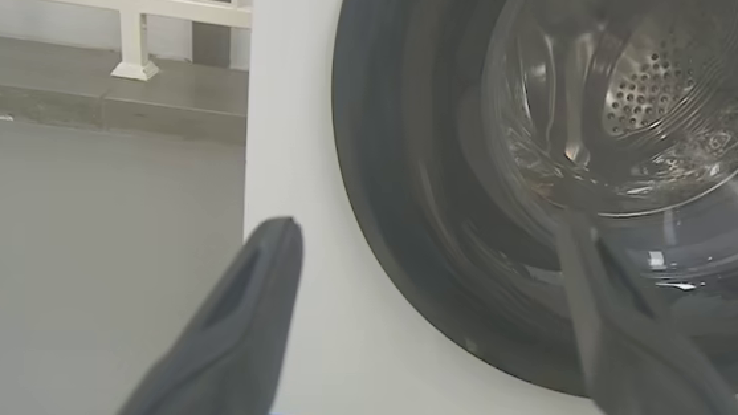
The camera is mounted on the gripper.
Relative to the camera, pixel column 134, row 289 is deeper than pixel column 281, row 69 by 49.0 cm.
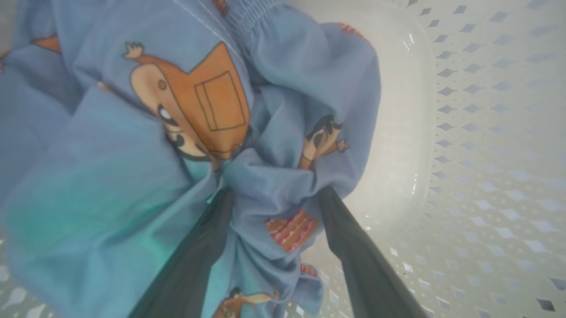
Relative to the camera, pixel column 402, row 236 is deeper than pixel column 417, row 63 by 4.2 cm.
